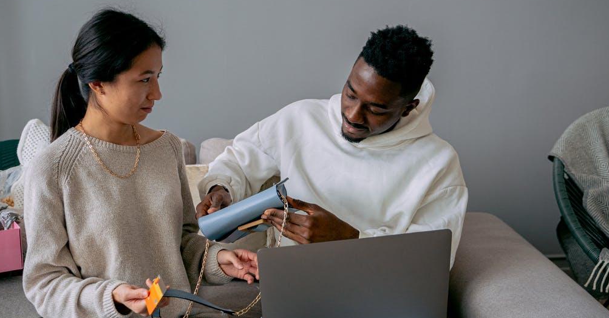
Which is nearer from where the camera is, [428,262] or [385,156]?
[428,262]

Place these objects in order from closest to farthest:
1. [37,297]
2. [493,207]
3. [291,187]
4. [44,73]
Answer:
1. [37,297]
2. [291,187]
3. [44,73]
4. [493,207]

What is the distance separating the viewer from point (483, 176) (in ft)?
8.87

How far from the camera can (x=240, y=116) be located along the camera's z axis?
2.46 metres

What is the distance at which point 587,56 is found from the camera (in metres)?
2.62

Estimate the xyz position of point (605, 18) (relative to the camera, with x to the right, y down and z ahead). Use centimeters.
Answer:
(144, -67, 259)

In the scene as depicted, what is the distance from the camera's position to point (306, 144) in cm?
164

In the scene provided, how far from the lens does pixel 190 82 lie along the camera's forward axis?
2.39 m

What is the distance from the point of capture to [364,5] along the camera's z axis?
2.44 m

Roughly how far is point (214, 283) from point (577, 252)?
1.36m

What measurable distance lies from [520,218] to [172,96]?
1.85m

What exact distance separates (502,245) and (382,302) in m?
0.83

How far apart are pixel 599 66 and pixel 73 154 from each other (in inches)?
98.0

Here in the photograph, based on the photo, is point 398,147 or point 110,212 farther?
point 398,147

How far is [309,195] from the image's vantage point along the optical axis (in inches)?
62.1

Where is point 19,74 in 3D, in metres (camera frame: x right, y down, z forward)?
(-1.25, -0.37, 2.31)

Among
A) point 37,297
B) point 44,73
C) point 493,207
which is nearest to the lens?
point 37,297

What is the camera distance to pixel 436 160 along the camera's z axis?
158cm

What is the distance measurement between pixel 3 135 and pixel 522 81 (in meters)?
2.44

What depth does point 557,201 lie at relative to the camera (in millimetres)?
1957

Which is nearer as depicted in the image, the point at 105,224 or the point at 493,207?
the point at 105,224

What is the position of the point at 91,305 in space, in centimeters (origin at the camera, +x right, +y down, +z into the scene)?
(-41, 28, 103)

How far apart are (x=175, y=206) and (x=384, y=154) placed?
2.17ft
